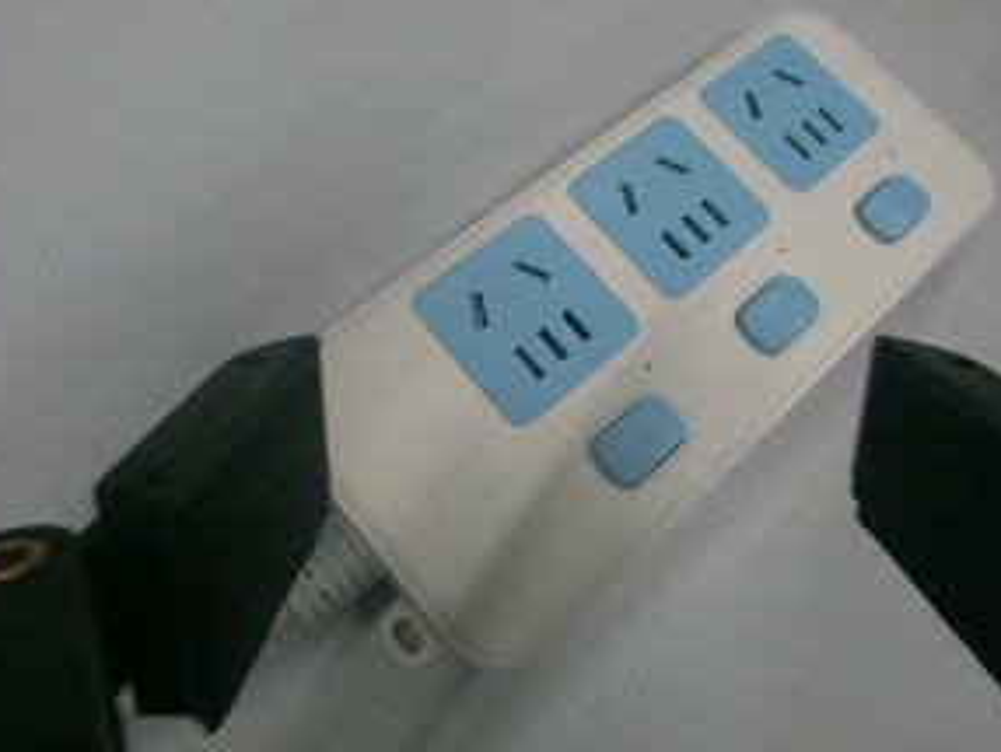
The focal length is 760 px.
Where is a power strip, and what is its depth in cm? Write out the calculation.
Position in the image: (565, 376)
Edge pixels: (497, 210), (738, 459)
Size in pixels = sqrt((738 - 497)^2 + (459 - 210)^2) = 347 px
True size: about 7.1 cm
Depth = focal length * true size / size in pixels = 760 * 7.1 / 347 = 15.6 cm
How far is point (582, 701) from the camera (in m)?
0.159
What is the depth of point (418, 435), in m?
0.144
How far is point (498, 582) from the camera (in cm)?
13.7
